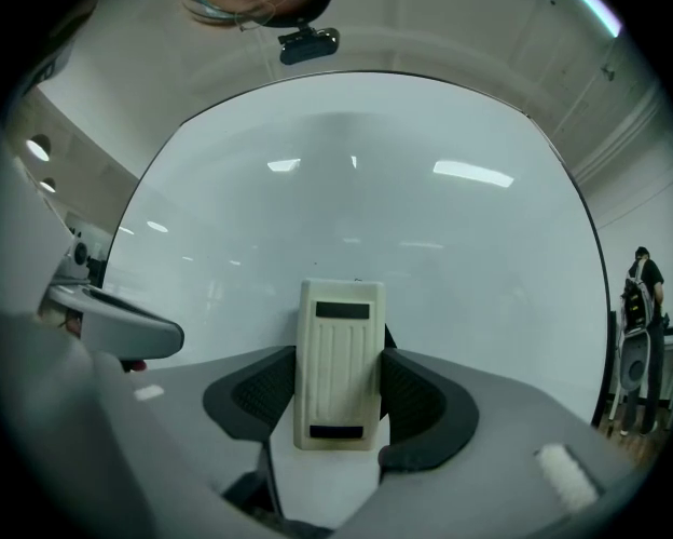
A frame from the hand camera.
Find an eraser and give the pixel.
x=340, y=358
